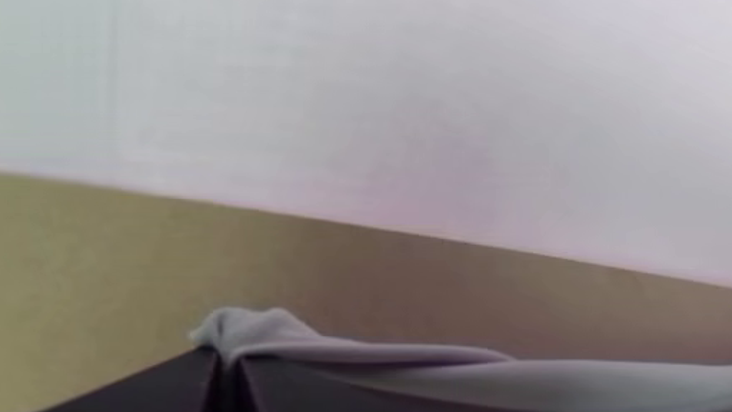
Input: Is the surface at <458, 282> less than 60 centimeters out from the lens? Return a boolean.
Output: true
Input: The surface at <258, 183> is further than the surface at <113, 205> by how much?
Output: 3.5 centimeters
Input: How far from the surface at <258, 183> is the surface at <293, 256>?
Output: 4.5 centimeters
